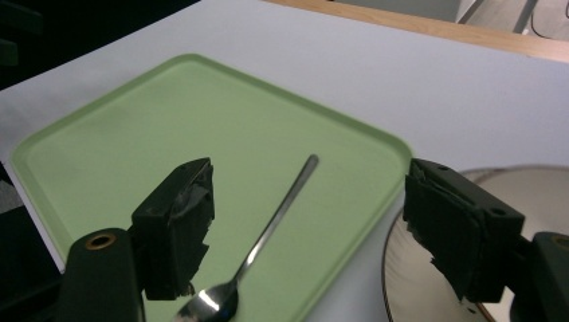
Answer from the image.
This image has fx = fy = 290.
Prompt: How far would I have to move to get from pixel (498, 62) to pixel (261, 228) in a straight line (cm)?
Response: approx. 35.0 centimetres

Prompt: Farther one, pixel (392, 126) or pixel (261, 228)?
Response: pixel (392, 126)

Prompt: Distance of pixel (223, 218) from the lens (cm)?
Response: approx. 25.2 centimetres

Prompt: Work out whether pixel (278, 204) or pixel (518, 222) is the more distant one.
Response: pixel (278, 204)

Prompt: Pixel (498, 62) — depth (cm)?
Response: approx. 35.3 centimetres

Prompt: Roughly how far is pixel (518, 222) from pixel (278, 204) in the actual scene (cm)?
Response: approx. 19.9 centimetres

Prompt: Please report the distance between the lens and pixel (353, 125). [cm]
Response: approx. 29.8 centimetres

